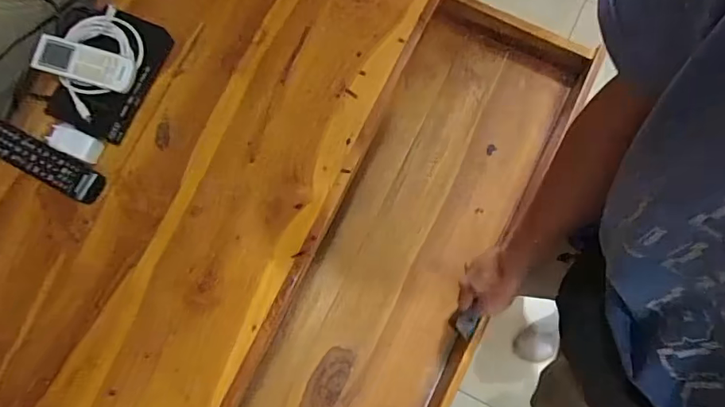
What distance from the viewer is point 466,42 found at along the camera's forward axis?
0.821 metres

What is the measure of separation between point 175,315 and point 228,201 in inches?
6.29

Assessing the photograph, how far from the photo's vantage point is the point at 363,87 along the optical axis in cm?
67.8

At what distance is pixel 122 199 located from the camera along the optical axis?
64.6 cm

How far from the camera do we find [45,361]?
1.986ft

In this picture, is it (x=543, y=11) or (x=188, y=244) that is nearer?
(x=188, y=244)

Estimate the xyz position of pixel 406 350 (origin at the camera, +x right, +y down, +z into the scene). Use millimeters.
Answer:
(67, 222, 737)

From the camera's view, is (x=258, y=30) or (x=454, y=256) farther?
(x=454, y=256)

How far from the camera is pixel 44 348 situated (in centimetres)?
60.8

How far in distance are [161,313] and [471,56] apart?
0.618 m

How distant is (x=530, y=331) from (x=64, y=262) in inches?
40.74

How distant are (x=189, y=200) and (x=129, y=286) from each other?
5.17 inches

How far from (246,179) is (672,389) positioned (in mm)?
513

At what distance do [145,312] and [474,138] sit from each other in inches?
21.55

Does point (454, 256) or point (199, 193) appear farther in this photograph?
point (454, 256)

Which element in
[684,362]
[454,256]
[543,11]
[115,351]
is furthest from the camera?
[543,11]

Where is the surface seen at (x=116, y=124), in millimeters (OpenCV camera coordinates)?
(-325, -104, 642)

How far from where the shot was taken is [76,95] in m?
0.618

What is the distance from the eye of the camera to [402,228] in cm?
75.5

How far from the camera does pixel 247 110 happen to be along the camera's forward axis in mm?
668

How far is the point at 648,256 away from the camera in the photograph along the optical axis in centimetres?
33.3

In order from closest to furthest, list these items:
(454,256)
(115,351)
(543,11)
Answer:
1. (115,351)
2. (454,256)
3. (543,11)

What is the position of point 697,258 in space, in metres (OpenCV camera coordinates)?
(0.211, 0.035, 0.306)
